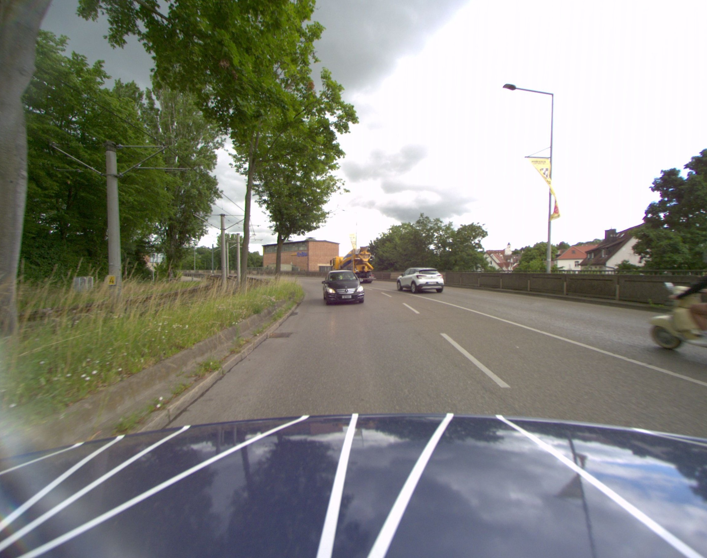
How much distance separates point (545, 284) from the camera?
12726 millimetres

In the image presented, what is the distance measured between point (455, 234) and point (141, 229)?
102ft

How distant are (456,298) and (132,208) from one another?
2595 cm

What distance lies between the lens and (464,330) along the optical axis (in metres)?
7.39

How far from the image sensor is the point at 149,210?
25.3 metres

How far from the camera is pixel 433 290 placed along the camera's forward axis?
48.8ft

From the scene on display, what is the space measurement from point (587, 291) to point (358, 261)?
20204mm

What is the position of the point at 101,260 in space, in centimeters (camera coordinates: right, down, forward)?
(-2032, -148, 2283)

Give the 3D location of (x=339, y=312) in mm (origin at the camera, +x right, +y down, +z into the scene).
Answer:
(-522, 1316, 11216)

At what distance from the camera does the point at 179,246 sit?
36951 millimetres

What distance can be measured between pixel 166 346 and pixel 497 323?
316 inches

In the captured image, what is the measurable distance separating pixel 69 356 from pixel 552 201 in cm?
1799

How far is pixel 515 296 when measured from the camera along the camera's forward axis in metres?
13.9

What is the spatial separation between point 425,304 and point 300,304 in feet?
18.8

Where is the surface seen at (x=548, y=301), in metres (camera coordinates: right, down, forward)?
(8.32, 0.93, 11.86)

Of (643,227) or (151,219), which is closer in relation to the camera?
(643,227)

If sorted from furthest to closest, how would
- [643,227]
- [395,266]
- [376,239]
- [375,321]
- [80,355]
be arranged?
[376,239]
[395,266]
[643,227]
[375,321]
[80,355]

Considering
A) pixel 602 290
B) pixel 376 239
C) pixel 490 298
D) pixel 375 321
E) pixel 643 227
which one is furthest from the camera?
pixel 376 239

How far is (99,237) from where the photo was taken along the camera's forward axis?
70.3 feet

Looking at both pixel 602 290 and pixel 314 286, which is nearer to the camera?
pixel 602 290

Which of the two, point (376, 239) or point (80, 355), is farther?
point (376, 239)

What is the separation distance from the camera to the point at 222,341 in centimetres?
549

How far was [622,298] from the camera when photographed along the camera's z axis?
9.30 m
